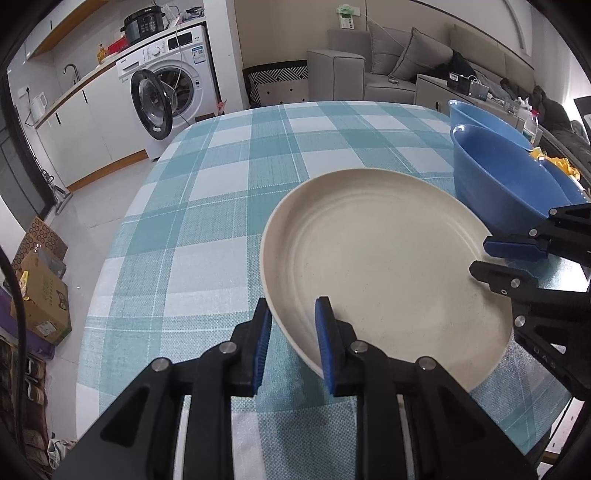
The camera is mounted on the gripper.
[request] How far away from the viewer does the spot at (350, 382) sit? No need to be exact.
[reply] around 64 mm
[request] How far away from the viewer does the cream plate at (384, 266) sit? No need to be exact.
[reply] around 159 mm
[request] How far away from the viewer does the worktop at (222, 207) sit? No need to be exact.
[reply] around 238 mm
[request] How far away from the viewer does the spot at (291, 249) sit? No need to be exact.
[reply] around 162 mm
